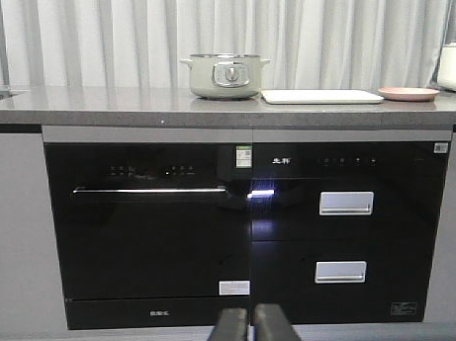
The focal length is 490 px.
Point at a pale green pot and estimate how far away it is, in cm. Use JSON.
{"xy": [226, 76], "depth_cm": 154.8}
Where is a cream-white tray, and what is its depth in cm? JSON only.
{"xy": [322, 96], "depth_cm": 166.4}
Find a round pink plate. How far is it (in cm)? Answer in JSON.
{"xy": [409, 94], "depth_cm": 159.8}
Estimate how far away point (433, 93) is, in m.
1.621
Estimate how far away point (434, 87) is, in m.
1.993
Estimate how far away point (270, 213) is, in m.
1.505
